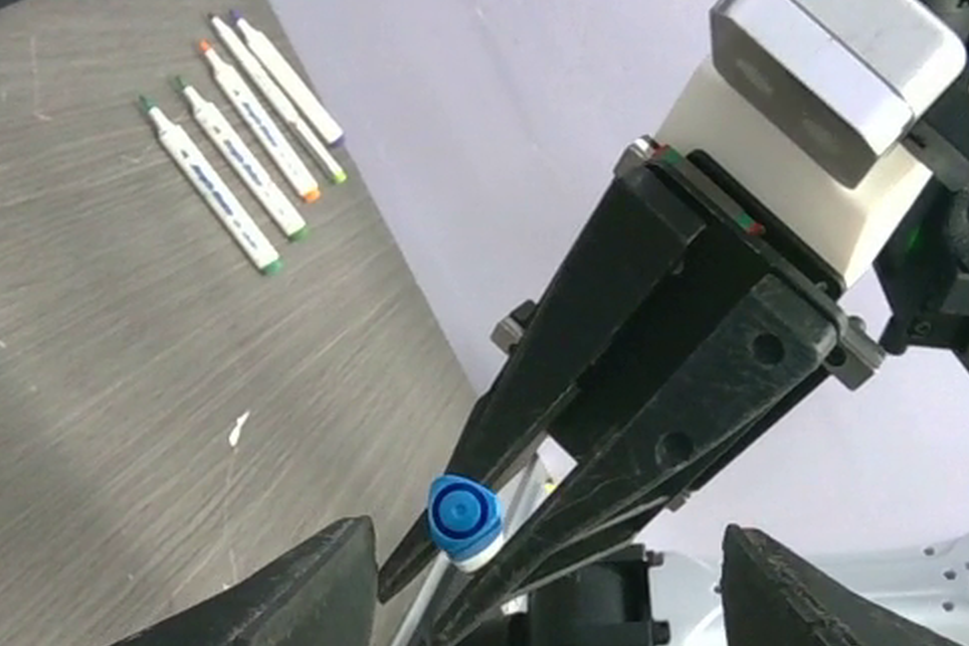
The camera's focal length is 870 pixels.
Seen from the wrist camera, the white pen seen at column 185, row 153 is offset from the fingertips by 20 centimetres to the left.
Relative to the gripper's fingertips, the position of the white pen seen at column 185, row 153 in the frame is higher.
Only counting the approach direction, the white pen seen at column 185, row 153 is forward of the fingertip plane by 34 centimetres.
